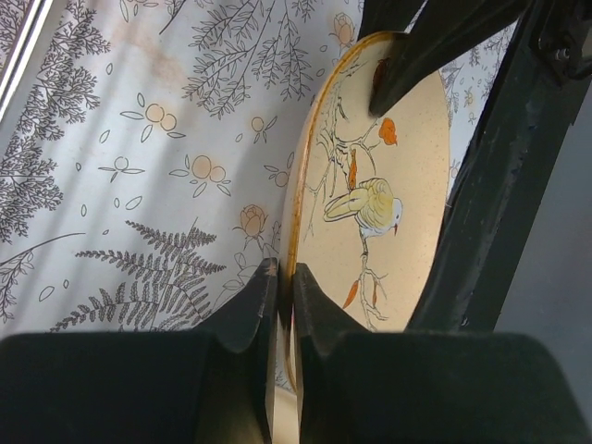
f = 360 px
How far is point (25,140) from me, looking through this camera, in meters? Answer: 0.164 m
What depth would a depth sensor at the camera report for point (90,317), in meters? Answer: 0.185 m
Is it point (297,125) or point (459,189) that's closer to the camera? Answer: point (297,125)
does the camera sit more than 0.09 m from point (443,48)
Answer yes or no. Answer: yes
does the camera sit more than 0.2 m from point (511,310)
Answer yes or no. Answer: yes
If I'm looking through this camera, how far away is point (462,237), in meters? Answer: 0.322 m
